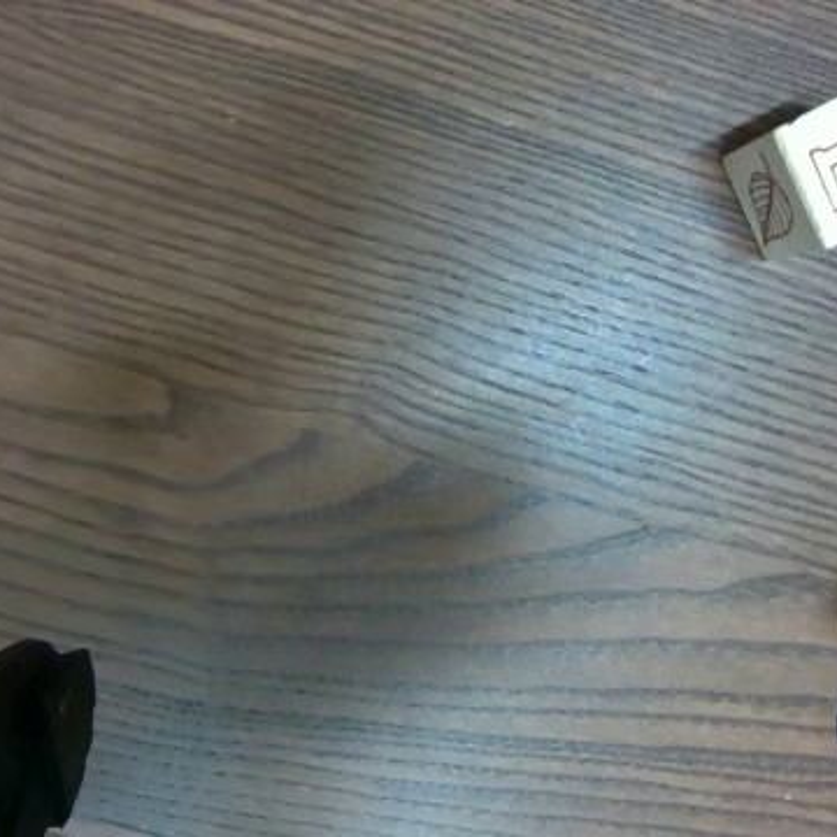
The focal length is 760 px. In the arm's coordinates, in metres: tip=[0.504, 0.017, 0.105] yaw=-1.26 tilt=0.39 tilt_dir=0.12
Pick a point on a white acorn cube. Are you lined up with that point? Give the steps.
White acorn cube: at (831, 175)
Spot straight below the gripper: (402, 516)
Gap right in the image ≈ 0.098 m
Gap up in the image ≈ 0.085 m
Image right, in the arm's axes = (cos(yaw), sin(yaw)) = (cos(-1.26), sin(-1.26)) = (0.306, -0.952)
Image up, in the arm's axes = (-sin(yaw), cos(yaw)) = (0.952, 0.306)
Move = gap right × image right + gap up × image up = 0.098 × (0.306, -0.952) + 0.085 × (0.952, 0.306) = (0.111, -0.067) m
Target = tip + move = (0.504, 0.017) + (0.111, -0.067) = (0.615, -0.050) m
Length of the move = √(0.111² + (-0.067)²) = 0.130 m
Lined up (within 0.02 m)? 0.130 ≥ 0.02, so no
